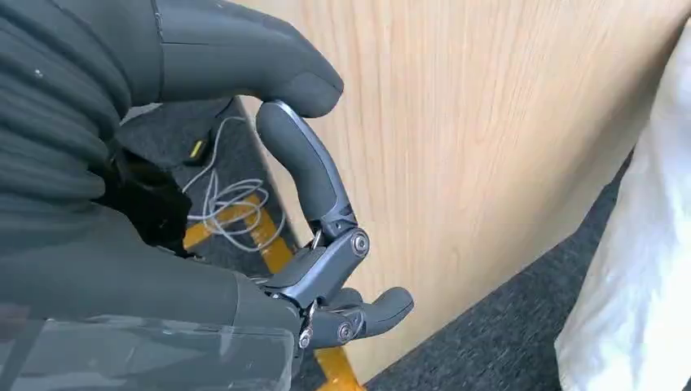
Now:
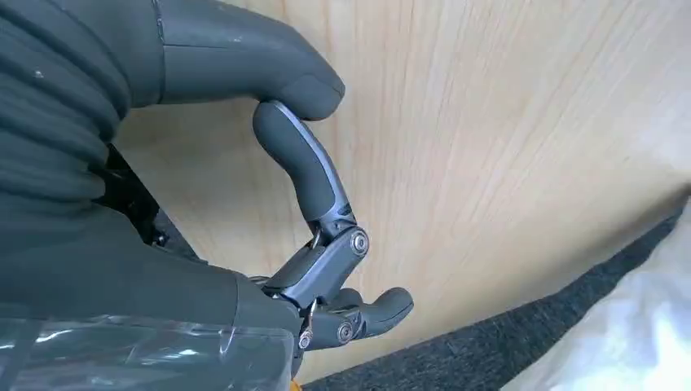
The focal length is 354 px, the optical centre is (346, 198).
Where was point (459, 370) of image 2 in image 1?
[506, 325]
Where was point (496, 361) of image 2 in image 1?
[544, 307]
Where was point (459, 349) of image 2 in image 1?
[500, 305]
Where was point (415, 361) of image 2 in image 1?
[462, 328]
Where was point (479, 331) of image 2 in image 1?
[513, 285]
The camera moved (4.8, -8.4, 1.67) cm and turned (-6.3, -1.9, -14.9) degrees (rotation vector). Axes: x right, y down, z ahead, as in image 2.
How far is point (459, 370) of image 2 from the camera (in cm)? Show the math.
In image 1: (506, 325)
Lens distortion: small
Corrected for the turn = (506, 325) rotated by (6.3, 1.9, 14.9) degrees = (481, 321)
Disparity in y = 321 - 370 = -49 px
Pixels from centre = 321 - 198 = 123 px
Depth = (focal length * move down - pixels from centre * move ahead) / disparity = (354 * (-8.4) - 123 * 1.67) / (-49) = (-2973.6 - 205.41) / (-49) = -3179.01 / (-49) = 64.9 cm
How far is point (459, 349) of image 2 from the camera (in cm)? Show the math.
In image 1: (500, 305)
Lens distortion: small
Corrected for the turn = (500, 305) rotated by (6.3, 1.9, 14.9) degrees = (481, 302)
Disparity in y = 302 - 349 = -47 px
Pixels from centre = 302 - 198 = 104 px
Depth = (focal length * move down - pixels from centre * move ahead) / disparity = (354 * (-8.4) - 104 * 1.67) / (-47) = (-2973.6 - 173.68) / (-47) = -3147.28 / (-47) = 67.0 cm
